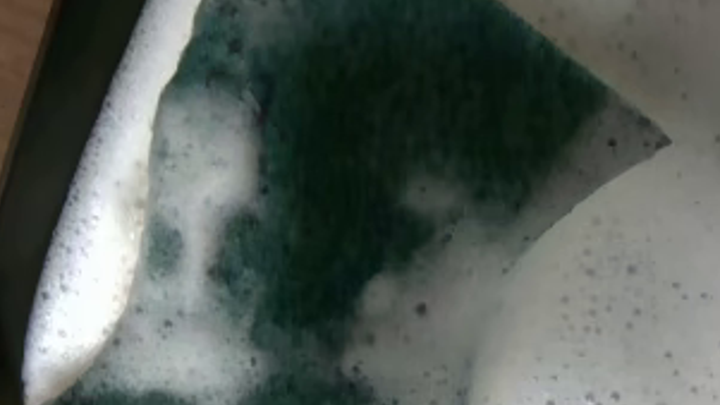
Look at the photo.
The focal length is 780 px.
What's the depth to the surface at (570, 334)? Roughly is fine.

16cm

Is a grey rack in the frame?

nope

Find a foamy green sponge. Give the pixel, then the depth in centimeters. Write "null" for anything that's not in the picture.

(340, 267), 14cm

